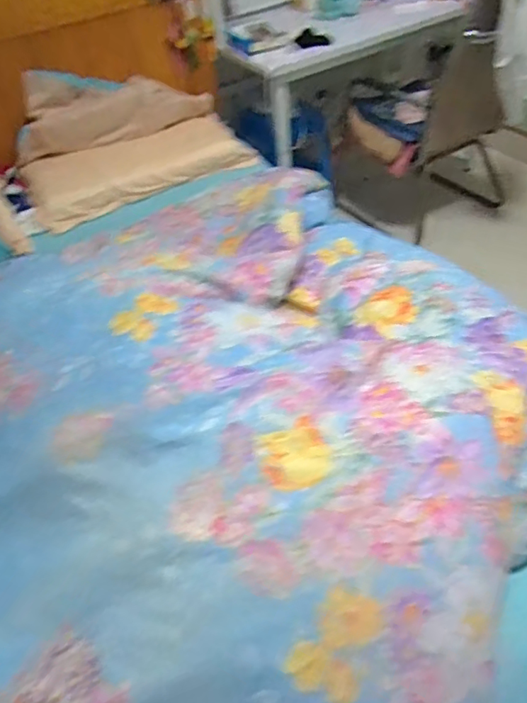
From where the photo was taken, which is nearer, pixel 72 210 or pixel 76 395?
pixel 76 395

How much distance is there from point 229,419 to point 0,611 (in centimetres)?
43.5

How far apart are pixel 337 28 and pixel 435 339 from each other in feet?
4.765

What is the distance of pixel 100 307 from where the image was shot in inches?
36.75

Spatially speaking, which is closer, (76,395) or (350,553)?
(350,553)

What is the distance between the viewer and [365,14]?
6.474ft

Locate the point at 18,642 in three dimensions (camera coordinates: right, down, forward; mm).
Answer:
(-342, 405, 734)

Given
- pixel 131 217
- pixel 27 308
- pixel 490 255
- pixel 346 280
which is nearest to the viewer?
pixel 27 308

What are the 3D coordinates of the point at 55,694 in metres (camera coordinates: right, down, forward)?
(-0.266, 0.439, 0.673)

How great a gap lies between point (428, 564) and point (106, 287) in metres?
0.697

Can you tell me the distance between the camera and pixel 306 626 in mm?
632

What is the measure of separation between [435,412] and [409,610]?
29.6 centimetres

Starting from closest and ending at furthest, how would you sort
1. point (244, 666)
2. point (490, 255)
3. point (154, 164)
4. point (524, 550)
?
point (244, 666), point (524, 550), point (154, 164), point (490, 255)

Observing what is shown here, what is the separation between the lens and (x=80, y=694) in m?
0.671

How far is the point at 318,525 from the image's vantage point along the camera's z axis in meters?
0.687

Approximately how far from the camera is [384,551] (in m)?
0.677

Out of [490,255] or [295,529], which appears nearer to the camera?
[295,529]

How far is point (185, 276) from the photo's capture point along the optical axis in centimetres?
105.3

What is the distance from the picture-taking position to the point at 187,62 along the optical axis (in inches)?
77.44

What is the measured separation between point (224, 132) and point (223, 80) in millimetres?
722

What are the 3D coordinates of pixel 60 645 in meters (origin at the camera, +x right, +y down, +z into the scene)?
(-0.274, 0.398, 0.711)

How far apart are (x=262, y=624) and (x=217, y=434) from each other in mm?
256

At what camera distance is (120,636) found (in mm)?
684
